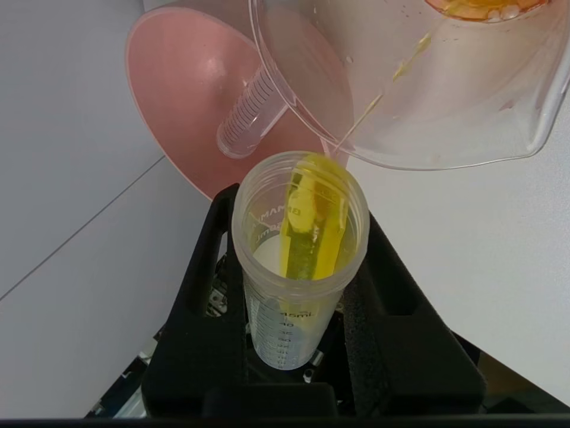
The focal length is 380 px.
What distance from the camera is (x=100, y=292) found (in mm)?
456

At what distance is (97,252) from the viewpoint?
0.414 metres

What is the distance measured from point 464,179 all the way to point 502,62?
81 mm

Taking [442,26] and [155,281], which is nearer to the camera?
[442,26]

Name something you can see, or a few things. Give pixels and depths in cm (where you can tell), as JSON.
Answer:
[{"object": "pink plastic bowl", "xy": [177, 89], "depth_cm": 26.2}, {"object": "emptied clear graduated tube", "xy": [251, 116]}]

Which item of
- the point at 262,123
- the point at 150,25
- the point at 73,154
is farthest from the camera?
the point at 73,154

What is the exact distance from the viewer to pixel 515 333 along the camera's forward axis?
12.86 inches

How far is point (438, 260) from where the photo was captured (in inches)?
12.49

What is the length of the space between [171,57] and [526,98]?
8.08 inches

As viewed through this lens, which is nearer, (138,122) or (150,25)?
(150,25)

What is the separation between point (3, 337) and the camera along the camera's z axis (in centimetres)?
34.8

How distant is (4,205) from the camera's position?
27.9 cm

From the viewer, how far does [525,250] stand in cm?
26.1

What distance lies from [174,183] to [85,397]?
1.156 ft

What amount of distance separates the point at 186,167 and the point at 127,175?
144mm

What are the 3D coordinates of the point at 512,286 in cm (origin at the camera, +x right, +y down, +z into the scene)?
(16.5, 5.2, 29.0)

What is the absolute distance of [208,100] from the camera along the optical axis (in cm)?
27.8

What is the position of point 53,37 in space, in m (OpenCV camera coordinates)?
(-0.155, -0.118, 0.242)
